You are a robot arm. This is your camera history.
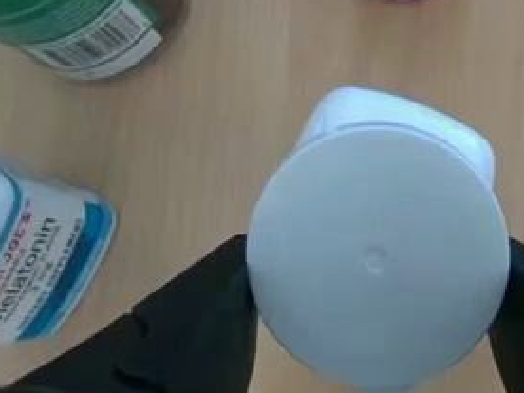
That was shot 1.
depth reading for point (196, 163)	20.6 cm.
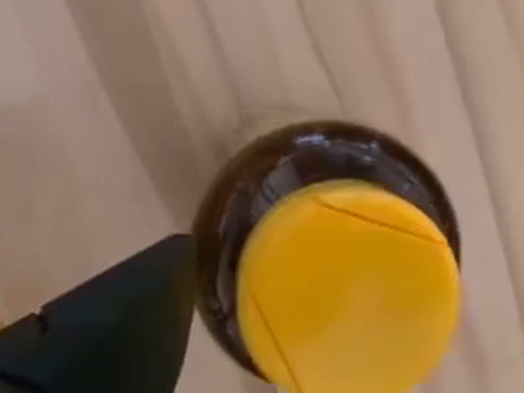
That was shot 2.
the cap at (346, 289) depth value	12.5 cm.
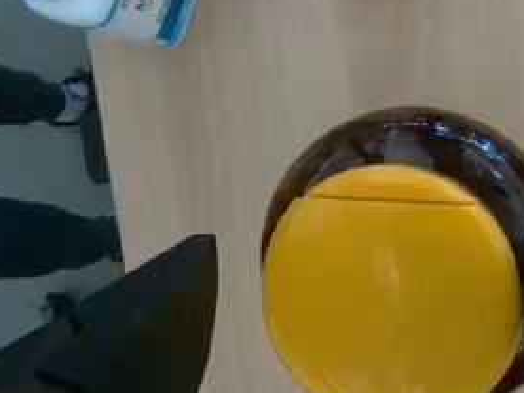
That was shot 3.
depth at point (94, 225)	118.0 cm.
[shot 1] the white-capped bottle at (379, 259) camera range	8.9 cm.
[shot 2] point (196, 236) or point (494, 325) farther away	Point (494, 325).
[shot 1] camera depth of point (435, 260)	8.8 cm.
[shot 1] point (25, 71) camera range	22.8 cm.
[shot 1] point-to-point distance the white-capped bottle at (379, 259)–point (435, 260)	0.8 cm.
